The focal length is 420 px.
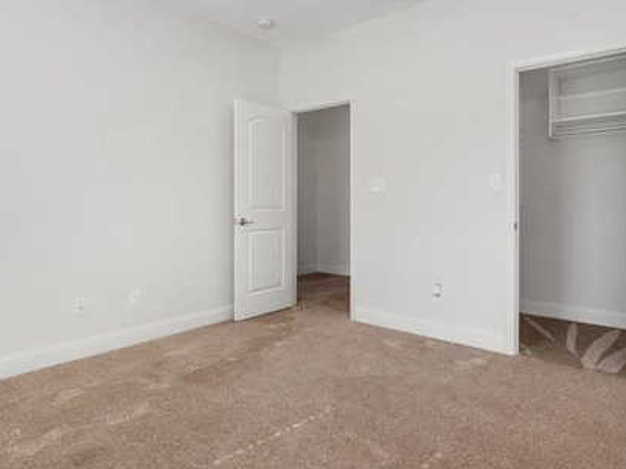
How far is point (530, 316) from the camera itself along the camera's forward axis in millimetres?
4086

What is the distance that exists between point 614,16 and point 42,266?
155 inches

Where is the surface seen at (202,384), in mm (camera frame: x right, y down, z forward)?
(-651, 870, 2479)

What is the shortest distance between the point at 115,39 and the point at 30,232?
1510mm

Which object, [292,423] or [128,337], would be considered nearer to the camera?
[292,423]

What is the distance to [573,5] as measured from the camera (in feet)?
9.12

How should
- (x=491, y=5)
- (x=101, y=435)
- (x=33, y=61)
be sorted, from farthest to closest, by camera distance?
(x=491, y=5) → (x=33, y=61) → (x=101, y=435)

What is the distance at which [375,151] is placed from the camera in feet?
12.2

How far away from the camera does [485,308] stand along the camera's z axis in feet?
10.4

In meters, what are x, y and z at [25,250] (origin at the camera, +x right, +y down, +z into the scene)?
(-1.83, 0.10, 2.61)

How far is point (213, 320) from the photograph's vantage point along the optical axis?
3.77 meters

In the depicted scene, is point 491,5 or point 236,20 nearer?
point 491,5

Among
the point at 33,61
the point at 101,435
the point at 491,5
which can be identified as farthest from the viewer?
the point at 491,5

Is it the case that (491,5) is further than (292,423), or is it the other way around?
(491,5)

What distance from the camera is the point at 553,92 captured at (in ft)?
12.5

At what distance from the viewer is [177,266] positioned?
3490 millimetres

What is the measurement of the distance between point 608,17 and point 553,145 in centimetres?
145

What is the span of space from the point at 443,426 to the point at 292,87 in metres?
3.36

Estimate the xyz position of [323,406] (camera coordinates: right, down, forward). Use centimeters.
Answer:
(5, 88, 223)

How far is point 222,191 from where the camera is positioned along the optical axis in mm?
3829

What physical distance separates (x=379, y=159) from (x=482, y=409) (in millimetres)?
2141

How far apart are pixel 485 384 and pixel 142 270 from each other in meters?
2.50

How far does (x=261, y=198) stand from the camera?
157 inches
